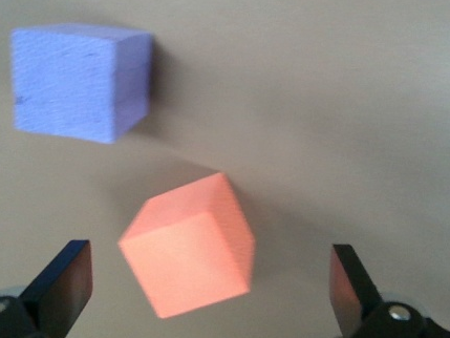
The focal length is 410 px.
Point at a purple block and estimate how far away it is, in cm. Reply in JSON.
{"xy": [81, 77], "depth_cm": 22.4}
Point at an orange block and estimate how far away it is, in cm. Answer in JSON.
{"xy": [188, 243], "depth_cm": 24.6}
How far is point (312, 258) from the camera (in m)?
0.304
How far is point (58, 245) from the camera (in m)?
0.326
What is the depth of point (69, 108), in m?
0.229
